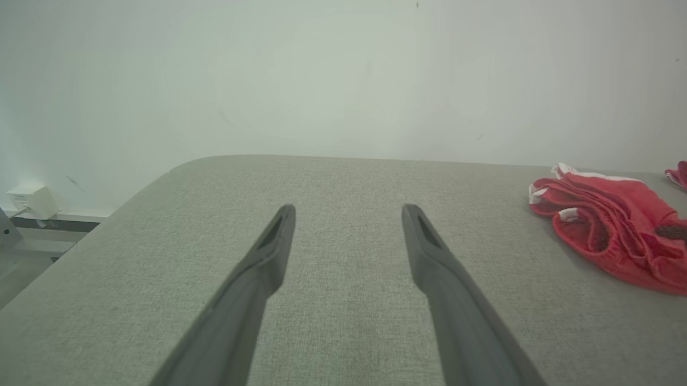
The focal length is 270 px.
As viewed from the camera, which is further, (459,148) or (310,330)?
(459,148)

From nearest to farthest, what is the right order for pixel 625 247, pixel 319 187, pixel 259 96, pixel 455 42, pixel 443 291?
1. pixel 443 291
2. pixel 625 247
3. pixel 319 187
4. pixel 455 42
5. pixel 259 96

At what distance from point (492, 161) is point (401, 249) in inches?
19.60

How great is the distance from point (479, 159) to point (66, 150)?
3.394ft

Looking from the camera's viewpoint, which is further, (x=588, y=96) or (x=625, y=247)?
(x=588, y=96)

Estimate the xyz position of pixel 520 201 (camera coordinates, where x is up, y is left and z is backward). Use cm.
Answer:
(-1.0, -22.5, -33.0)

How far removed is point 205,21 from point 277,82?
0.17m

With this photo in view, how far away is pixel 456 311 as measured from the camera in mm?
64

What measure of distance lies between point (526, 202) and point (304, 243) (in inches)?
11.06

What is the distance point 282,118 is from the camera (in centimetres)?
59.8

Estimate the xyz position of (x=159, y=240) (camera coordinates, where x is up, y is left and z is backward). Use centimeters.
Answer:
(-5.0, 19.1, -27.0)

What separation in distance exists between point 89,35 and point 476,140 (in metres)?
0.86

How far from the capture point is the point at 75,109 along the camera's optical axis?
603 mm

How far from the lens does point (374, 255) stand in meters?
0.24

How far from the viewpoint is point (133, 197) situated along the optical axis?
370mm

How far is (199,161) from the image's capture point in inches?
18.46

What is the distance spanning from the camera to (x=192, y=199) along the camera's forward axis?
336 millimetres

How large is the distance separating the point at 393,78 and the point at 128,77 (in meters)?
0.57

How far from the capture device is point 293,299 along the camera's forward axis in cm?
20.8

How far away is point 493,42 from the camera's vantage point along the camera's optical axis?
1.689ft

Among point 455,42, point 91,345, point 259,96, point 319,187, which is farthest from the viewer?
point 259,96

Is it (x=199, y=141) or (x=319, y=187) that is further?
(x=199, y=141)

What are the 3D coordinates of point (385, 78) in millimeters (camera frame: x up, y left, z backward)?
(236, -87, -553)
